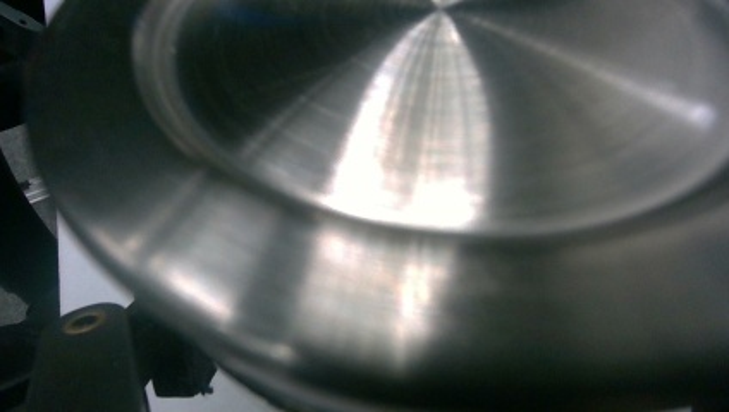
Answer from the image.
How far apart are the surface at column 69, row 261 and the surface at column 109, row 297 in real space, point to point?
[a] 1.8 centimeters
[b] 3.2 centimeters
[b] 3.2 centimeters
Tell me how far into the scene the surface at column 109, row 297 sits, measured from the camera.
[a] 67.1 centimeters
[b] 17.1 centimeters
[c] 33.9 centimeters
[b] 17.1 centimeters
What's the camera depth reading for the surface at column 74, row 249?
[a] 18.4 centimeters
[b] 35.0 centimeters
[a] 18.4 centimeters
What's the range from the camera to the surface at column 224, row 388?
[a] 13.7 centimeters
[b] 20.7 centimeters
[a] 13.7 centimeters
